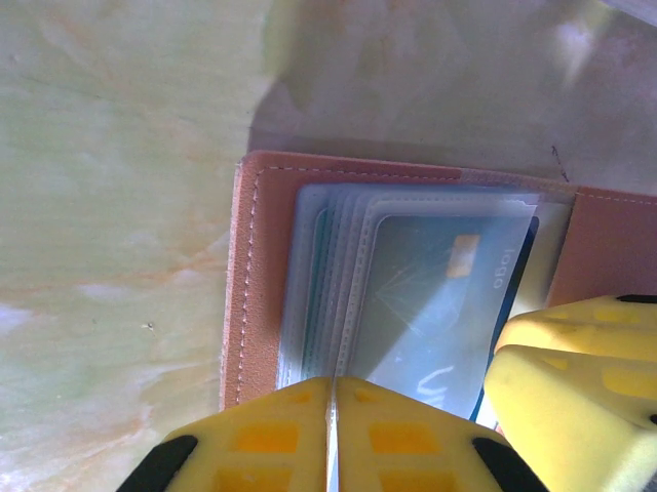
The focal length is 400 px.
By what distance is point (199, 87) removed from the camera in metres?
0.07

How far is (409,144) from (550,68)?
5.1 cm

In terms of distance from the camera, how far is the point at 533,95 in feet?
0.36

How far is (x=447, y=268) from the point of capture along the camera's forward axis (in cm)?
9.6

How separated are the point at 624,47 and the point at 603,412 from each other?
0.364 ft

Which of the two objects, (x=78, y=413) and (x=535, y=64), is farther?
(x=535, y=64)

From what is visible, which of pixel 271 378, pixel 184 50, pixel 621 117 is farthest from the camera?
pixel 621 117

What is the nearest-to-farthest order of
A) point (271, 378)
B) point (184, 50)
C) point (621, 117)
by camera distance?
1. point (184, 50)
2. point (271, 378)
3. point (621, 117)

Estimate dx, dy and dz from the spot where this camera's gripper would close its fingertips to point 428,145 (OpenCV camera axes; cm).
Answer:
(2.4, -5.5, 0.4)

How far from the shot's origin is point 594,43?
116mm

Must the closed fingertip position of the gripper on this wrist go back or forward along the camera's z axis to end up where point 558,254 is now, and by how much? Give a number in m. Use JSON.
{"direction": "forward", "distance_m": 0.027}

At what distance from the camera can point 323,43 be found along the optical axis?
0.258 feet

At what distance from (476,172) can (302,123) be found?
52 mm

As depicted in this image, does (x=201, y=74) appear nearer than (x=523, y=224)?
Yes

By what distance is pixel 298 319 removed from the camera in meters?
0.09

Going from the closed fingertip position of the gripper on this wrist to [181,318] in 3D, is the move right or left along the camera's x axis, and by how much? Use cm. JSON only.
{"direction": "left", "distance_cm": 3.2}

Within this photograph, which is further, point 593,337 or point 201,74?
point 593,337

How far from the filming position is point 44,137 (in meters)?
0.06

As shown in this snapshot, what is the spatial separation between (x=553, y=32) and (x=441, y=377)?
9.8 cm

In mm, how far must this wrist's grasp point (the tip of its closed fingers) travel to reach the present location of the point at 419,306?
26

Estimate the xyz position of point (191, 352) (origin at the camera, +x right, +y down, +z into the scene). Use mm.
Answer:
(-30, 24, 89)

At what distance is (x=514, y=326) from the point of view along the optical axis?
0.375 feet

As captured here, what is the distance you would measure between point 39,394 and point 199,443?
0.04 meters

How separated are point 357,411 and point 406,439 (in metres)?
0.01

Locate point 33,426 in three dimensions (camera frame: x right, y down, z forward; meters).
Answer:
(-0.058, 0.036, 0.078)

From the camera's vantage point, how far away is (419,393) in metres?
0.11

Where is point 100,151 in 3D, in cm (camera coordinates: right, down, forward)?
(-3.8, -1.6, 6.7)
